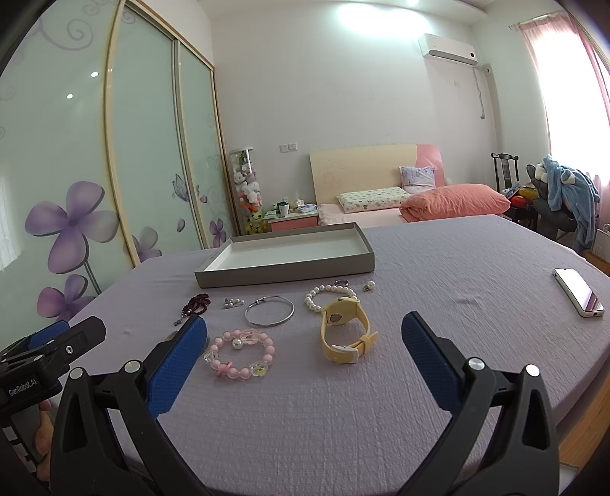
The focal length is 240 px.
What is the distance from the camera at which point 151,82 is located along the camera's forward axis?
97.7 centimetres

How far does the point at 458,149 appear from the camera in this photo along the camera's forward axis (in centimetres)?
223.5

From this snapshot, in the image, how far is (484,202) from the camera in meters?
1.154

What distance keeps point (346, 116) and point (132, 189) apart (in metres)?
2.104

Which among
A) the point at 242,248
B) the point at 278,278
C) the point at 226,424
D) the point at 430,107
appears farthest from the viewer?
the point at 430,107

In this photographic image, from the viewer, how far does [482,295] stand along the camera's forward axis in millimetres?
258

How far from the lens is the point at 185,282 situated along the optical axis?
1.483ft

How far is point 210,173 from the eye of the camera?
1932 mm

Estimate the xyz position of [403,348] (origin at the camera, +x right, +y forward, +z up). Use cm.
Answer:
(10.5, 21.7, -10.6)

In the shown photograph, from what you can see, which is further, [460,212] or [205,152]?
[205,152]

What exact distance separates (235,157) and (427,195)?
1789 millimetres

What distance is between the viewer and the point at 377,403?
0.162 metres

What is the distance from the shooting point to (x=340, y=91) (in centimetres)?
207.5

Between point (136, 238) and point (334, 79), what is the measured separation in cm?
235.8

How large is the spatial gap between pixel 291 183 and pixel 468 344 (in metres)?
2.369

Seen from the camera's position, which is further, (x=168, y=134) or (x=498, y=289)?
(x=168, y=134)

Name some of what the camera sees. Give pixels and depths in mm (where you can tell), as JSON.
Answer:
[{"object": "phone", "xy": [578, 292]}, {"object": "yellow watch", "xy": [345, 328], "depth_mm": 267}]

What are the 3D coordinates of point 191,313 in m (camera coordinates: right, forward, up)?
(-0.178, 0.334, -0.104)
